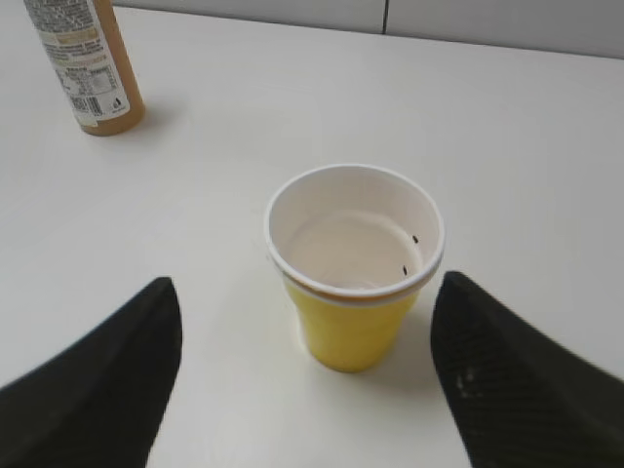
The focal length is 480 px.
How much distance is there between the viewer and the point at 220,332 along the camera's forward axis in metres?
0.249

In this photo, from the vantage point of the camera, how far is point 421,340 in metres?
0.244

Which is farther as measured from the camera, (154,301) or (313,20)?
(313,20)

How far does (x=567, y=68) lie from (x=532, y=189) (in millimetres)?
165

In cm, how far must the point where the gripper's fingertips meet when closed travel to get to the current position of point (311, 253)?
10.5

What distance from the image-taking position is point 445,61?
16.81 inches

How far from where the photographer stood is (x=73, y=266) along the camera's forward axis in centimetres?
28.1

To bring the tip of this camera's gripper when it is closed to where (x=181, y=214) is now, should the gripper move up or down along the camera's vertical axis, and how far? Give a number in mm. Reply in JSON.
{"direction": "up", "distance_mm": 26}

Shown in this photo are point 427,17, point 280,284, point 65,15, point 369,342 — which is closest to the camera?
point 369,342

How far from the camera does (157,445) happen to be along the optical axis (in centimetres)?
21.3

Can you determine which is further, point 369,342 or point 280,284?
point 280,284

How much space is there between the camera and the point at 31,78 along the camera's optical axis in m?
0.422

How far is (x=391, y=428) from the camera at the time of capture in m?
0.215

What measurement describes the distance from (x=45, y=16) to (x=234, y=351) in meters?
0.233

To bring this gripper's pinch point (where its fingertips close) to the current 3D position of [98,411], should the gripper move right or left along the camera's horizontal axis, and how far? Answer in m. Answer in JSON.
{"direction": "left", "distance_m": 0.032}

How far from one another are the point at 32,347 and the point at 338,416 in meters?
0.159

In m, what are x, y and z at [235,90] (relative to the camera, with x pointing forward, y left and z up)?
(0.404, 0.066, 0.106)

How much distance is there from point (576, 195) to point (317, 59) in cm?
24.3

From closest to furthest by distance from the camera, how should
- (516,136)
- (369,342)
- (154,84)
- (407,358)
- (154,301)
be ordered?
(154,301) → (369,342) → (407,358) → (516,136) → (154,84)

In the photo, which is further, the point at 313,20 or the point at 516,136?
the point at 313,20

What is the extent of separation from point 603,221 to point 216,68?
324mm

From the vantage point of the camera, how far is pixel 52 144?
0.359m

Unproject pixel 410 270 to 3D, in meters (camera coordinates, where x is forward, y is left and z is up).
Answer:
(0.209, -0.042, -0.024)

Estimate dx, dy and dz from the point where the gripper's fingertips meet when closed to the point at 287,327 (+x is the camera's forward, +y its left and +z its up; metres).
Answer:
(0.129, 0.013, -0.033)

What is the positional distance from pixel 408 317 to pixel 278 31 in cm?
33.2

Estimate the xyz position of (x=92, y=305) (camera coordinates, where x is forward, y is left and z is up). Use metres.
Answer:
(0.263, 0.121, -0.049)

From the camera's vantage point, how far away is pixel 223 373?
234mm
